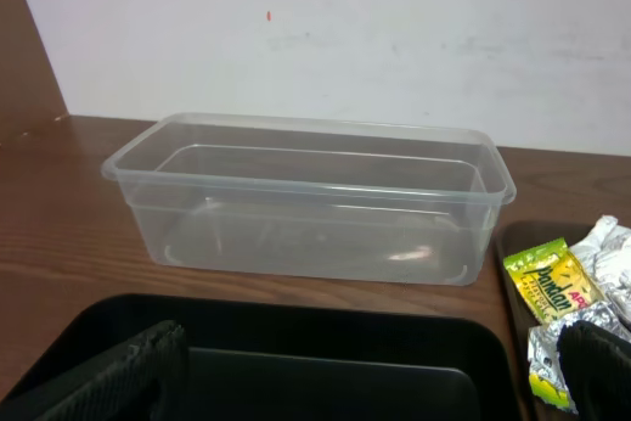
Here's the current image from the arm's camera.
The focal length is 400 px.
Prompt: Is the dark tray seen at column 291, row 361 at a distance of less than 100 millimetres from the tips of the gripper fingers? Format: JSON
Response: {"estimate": false}

